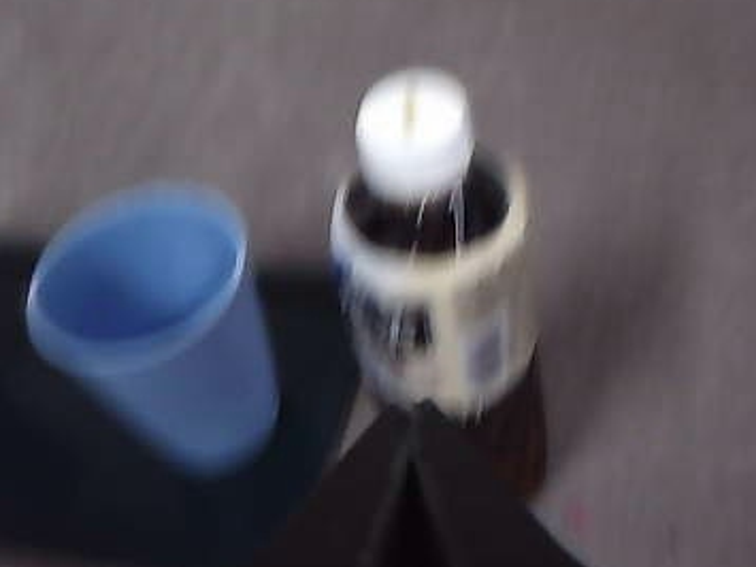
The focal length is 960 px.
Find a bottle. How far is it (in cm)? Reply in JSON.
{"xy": [429, 216], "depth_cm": 28.6}
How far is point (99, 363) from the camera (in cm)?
33.8
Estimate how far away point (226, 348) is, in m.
0.361
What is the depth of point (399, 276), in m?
0.286
